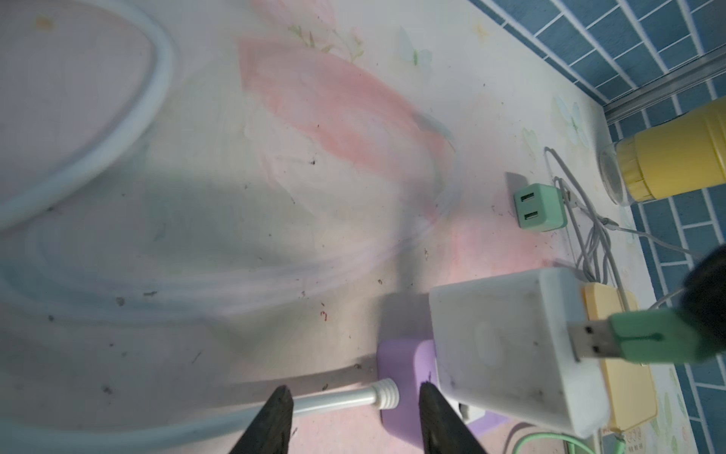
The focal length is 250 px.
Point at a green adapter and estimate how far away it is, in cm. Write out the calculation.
Location: (538, 201)
Opposite edges: (516, 212), (563, 202)
Apparent size = √((563 − 516)² + (212 − 202)²) = 48 px
Physical size ≈ 4.9 cm
Depth = focal length × physical size / apparent size = 250 × 4.9 / 48 = 25.5 cm
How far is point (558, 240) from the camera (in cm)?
30.8
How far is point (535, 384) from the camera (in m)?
0.09
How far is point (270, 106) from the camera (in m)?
0.14
